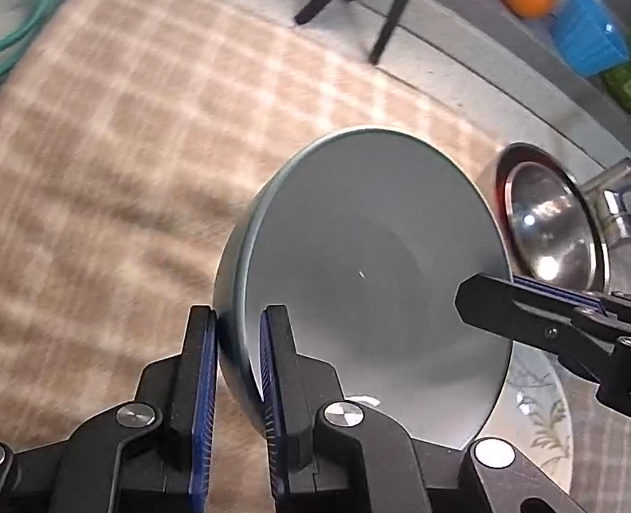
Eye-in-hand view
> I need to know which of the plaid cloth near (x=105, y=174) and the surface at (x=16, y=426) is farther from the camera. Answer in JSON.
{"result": "plaid cloth near (x=105, y=174)"}
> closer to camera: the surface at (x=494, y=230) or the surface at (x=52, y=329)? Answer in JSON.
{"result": "surface at (x=494, y=230)"}
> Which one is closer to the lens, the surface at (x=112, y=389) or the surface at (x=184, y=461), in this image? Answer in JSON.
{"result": "surface at (x=184, y=461)"}
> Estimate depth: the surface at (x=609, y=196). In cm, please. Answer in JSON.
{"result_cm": 50.2}
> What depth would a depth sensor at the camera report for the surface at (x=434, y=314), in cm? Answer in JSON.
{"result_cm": 17.8}
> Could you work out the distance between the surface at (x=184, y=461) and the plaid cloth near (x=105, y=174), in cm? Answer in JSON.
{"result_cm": 21.9}
